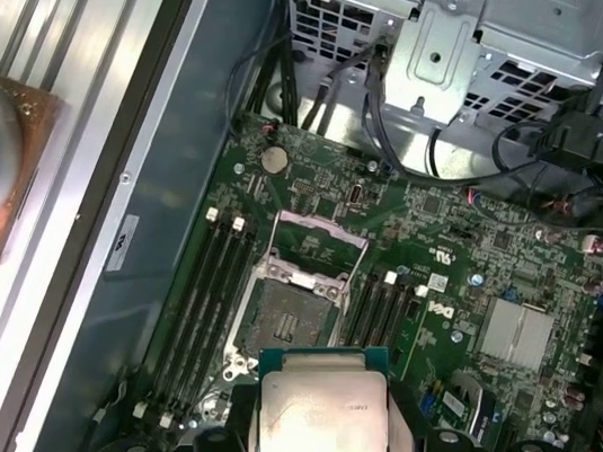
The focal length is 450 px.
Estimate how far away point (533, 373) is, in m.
0.32
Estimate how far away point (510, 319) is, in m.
0.32
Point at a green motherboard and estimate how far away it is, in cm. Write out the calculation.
Pixel: (478, 304)
Endpoints: (185, 253), (573, 392)
Size in pixels = √((573 − 185)² + (392 − 253)²) = 412 px
Physical size ≈ 30.1 cm
Distance from the camera = focal length × physical size / size in pixels = 450 × 30.1 / 412 = 32.9 cm
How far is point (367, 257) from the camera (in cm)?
33.3
